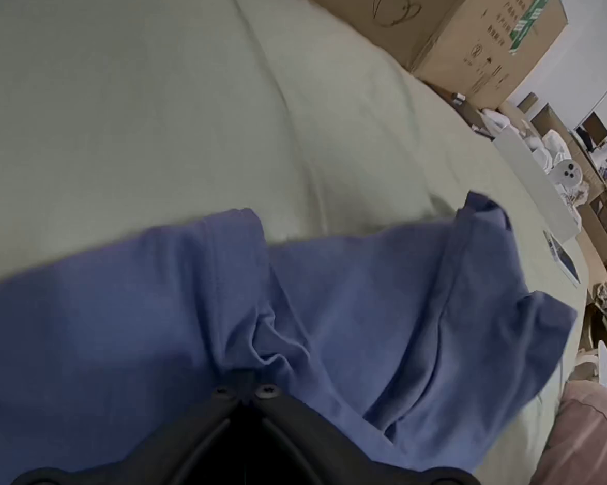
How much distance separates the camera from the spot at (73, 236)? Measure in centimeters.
about 10.1 centimeters
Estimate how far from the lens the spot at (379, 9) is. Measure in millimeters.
about 554 millimeters
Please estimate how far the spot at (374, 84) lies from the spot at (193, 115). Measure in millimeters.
about 286 millimeters
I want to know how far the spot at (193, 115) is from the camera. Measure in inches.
about 6.9 inches
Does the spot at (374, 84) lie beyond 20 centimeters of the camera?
yes
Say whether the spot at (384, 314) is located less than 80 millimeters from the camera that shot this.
no
